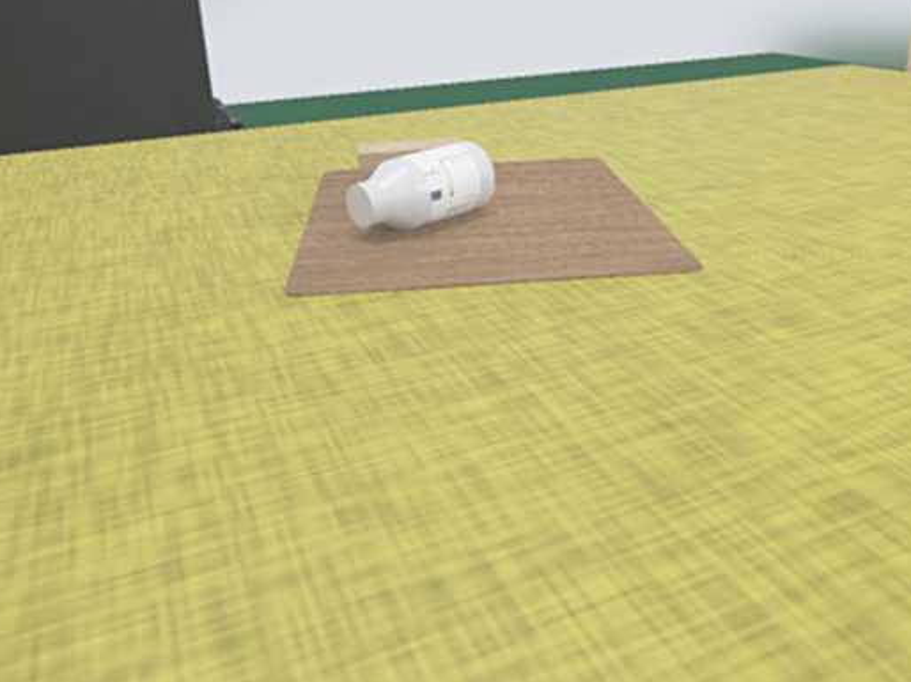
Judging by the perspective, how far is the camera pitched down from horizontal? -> 26°
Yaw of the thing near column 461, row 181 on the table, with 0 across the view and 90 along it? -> 43°
